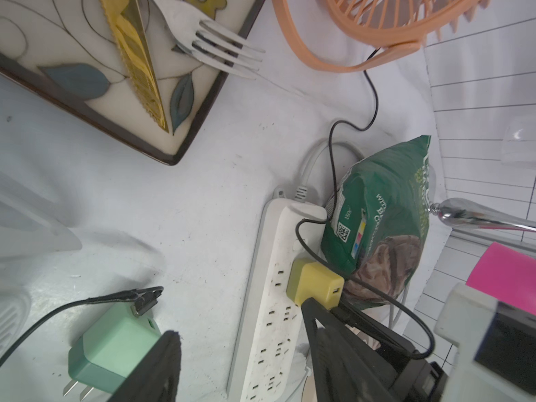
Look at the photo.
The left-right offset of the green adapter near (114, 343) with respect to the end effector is 83 millimeters to the left.
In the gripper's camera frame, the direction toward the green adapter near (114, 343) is down.
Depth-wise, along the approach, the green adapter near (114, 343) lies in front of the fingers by 39 millimeters.
